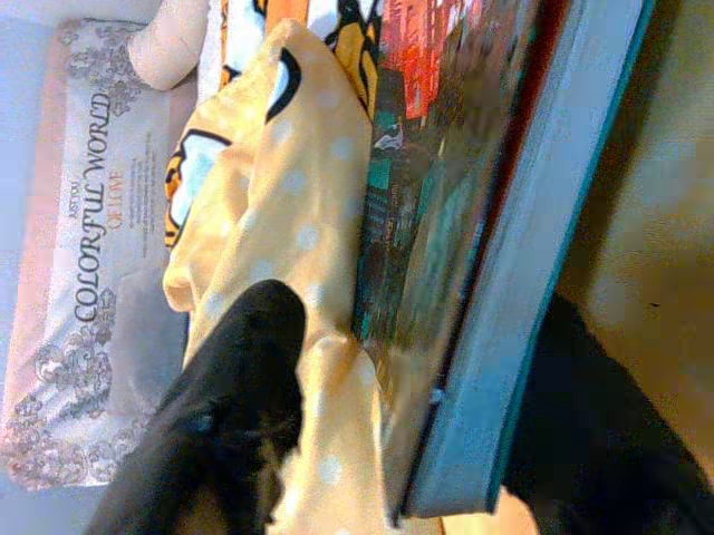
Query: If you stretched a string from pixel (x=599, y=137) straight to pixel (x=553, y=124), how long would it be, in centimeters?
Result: Roughly 0.7 centimeters
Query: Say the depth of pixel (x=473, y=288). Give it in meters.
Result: Roughly 0.063 meters
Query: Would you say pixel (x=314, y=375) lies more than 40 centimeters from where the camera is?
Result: No
